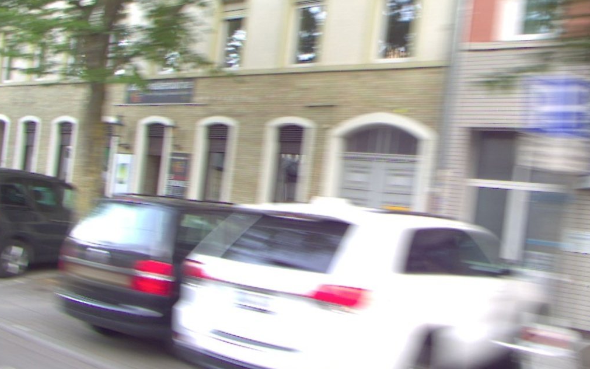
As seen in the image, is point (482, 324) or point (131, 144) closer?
point (482, 324)

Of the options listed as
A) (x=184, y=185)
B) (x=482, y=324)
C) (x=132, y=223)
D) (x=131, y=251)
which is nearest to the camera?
(x=482, y=324)

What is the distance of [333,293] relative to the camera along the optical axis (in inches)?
152

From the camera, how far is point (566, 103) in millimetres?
3904

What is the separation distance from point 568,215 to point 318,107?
880cm

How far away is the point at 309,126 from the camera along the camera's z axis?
13435 mm

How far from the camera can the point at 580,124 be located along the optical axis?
391 cm

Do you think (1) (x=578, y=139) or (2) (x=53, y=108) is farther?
(2) (x=53, y=108)

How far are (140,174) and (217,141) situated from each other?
10.3 feet

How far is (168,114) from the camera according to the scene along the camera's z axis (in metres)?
16.8

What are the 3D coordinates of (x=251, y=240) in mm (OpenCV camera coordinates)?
(-316, 404, 4401)

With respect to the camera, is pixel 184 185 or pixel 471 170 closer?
pixel 471 170

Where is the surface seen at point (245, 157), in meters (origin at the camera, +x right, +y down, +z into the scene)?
(-1.15, -0.62, 14.70)

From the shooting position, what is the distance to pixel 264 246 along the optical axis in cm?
427

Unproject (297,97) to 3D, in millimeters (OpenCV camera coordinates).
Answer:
(121, -1946, 13830)

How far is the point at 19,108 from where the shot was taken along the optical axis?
22.2 metres

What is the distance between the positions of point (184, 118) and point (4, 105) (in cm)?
989

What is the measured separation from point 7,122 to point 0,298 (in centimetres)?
1538

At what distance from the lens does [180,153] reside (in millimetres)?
16299

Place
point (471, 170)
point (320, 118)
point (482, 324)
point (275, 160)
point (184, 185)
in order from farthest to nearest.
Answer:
point (184, 185)
point (275, 160)
point (320, 118)
point (471, 170)
point (482, 324)

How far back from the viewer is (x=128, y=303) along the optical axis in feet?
19.5

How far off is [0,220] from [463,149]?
26.3 ft

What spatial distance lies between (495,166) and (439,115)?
208 centimetres
